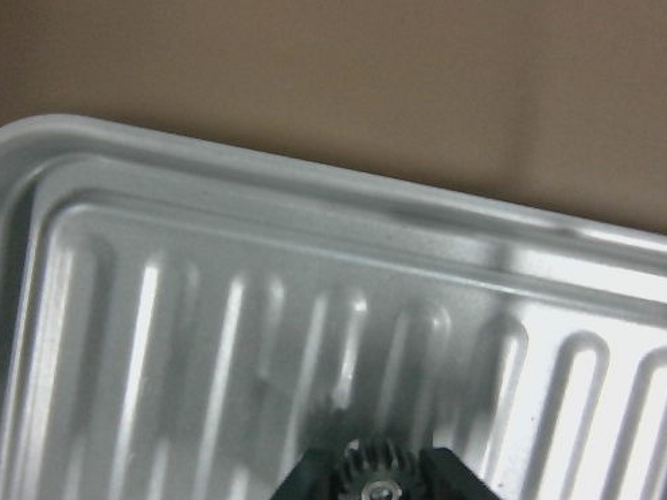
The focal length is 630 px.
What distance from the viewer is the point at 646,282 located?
0.489 feet

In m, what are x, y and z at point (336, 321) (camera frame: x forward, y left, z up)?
(0.149, -0.001, -0.017)

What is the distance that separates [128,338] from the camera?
149 millimetres

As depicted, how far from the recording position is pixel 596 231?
0.470ft

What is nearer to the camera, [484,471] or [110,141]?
[110,141]

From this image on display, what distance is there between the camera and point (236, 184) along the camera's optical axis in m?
0.144

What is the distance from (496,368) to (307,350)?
0.151 feet

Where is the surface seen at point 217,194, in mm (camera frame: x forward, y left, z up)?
(145, 27, 13)

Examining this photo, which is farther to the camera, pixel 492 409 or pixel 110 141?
pixel 492 409

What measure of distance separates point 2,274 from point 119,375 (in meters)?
0.036

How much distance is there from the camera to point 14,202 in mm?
142

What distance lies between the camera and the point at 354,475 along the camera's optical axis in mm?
139

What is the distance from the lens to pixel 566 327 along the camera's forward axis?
0.150m

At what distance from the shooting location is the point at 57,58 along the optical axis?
0.143 meters

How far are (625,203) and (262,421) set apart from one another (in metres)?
0.101

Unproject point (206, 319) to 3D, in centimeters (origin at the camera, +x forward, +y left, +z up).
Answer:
(14.8, 3.0, -1.6)

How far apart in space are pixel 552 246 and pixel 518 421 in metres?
0.043

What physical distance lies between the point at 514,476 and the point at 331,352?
55mm

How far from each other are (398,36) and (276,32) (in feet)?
0.092

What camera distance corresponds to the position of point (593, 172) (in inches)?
5.82
